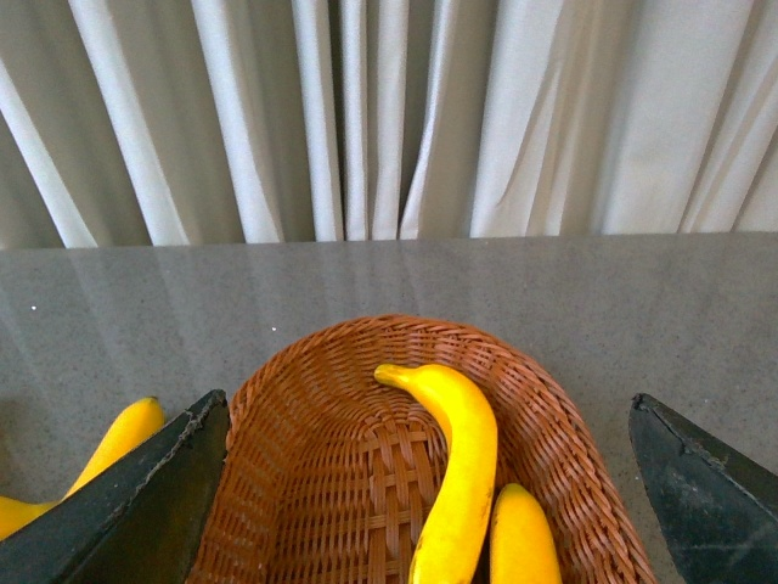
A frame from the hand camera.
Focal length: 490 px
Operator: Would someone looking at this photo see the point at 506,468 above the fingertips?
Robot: No.
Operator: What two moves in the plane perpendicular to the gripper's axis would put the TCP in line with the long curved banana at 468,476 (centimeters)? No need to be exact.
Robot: The in-plane displacement from the gripper axis to the long curved banana at 468,476 amounts to 4 cm right and 17 cm down.
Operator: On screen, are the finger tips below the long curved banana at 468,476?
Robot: No.
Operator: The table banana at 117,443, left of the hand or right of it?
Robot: My answer: left.
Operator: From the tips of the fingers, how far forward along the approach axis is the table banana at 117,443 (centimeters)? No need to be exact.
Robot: Roughly 16 cm.
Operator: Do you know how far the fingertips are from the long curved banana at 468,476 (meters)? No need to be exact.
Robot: About 0.21 m from the long curved banana at 468,476.
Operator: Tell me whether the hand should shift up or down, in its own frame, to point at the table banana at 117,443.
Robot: In the end effector's frame, the vertical direction toward the table banana at 117,443 is down.
